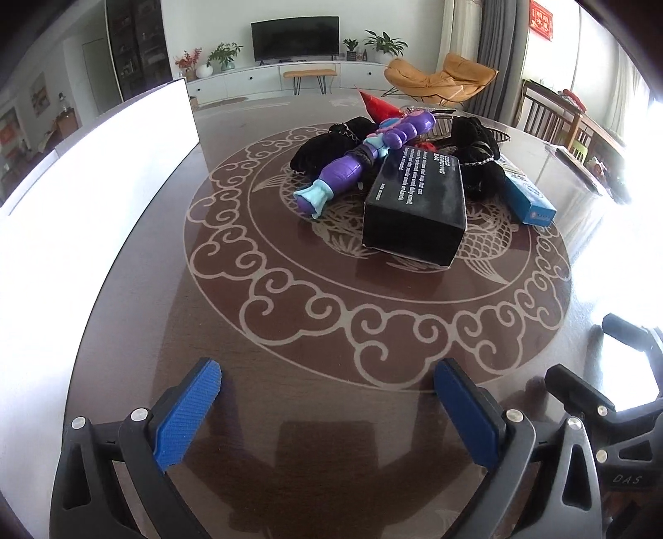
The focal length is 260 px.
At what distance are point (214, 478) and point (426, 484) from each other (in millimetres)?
91

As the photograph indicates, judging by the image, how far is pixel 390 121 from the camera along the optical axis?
15.9 cm

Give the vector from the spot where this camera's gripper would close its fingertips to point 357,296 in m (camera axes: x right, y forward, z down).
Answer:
(0.018, 0.002, -0.030)

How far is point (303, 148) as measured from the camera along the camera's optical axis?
176 millimetres

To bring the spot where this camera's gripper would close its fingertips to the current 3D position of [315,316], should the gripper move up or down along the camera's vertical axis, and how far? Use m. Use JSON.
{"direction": "up", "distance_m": 0.021}

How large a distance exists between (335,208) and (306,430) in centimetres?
14.1

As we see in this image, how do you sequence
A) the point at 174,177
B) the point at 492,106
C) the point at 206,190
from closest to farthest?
the point at 206,190 → the point at 174,177 → the point at 492,106

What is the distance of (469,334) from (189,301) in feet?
0.510

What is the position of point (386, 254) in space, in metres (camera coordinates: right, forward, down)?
(0.037, 0.148, -0.020)

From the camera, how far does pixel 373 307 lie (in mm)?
128

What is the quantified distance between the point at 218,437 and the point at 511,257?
0.211 m

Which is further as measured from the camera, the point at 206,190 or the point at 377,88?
the point at 377,88

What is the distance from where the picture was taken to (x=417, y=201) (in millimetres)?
126

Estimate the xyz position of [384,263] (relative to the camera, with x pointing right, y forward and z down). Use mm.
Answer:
(35, 145, -14)

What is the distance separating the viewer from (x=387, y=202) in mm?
125

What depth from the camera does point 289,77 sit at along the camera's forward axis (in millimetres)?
1805

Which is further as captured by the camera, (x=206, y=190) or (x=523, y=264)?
(x=206, y=190)

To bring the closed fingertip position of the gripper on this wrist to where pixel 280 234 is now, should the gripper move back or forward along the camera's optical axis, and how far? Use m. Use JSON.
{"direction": "forward", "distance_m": 0.029}

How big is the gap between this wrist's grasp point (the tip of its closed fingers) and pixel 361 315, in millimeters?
29

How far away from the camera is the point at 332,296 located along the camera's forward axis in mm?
133

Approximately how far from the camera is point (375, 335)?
0.120 meters

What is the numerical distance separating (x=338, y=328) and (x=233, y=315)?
5.4cm

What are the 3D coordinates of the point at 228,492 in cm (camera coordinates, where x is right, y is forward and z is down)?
(-4.1, 7.7, 8.7)

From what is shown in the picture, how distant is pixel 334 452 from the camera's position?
90 mm

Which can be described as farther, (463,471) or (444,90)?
(444,90)

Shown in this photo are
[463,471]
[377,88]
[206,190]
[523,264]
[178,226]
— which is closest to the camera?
[463,471]

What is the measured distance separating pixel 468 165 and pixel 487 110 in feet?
7.998
